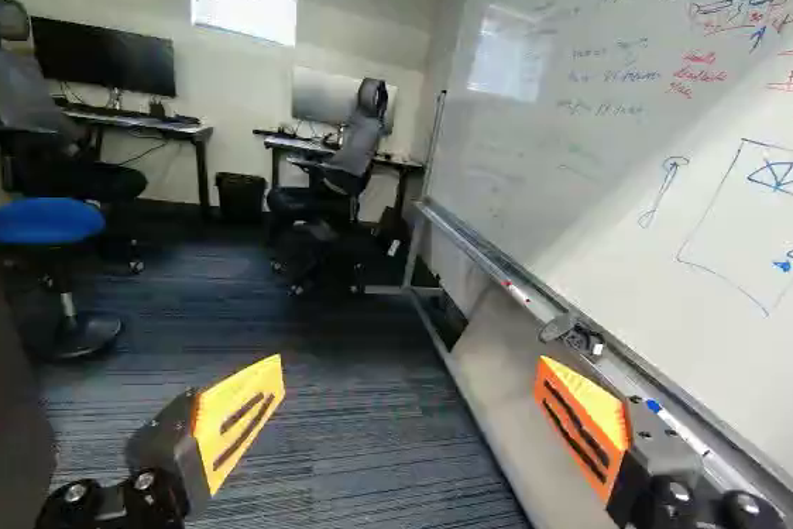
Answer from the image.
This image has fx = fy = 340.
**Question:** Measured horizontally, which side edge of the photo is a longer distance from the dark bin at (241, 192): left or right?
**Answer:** right

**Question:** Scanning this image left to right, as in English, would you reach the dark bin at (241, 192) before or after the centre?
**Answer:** before

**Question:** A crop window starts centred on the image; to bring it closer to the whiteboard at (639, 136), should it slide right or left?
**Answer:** right

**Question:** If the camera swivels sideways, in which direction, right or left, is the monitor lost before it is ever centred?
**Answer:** right

